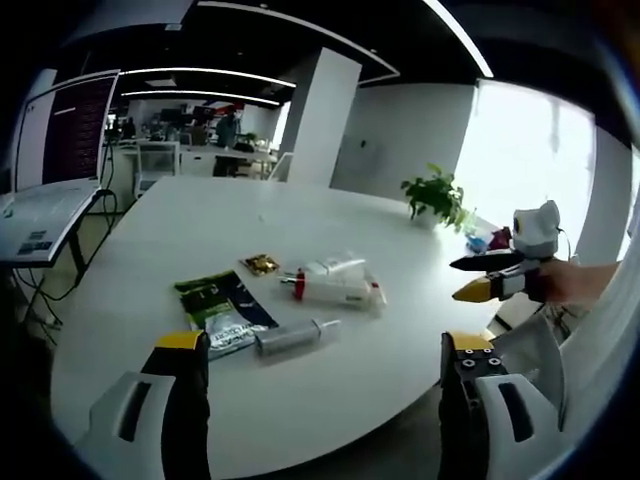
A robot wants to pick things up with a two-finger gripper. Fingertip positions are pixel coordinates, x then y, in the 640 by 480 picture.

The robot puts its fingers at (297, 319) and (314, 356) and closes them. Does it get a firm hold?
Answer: Yes

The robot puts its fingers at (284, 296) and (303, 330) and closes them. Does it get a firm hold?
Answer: No

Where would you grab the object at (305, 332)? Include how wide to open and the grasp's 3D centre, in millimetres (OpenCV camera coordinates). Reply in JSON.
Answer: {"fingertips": [[290, 321], [307, 359]], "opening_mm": 69, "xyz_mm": [-36, 135, 267]}

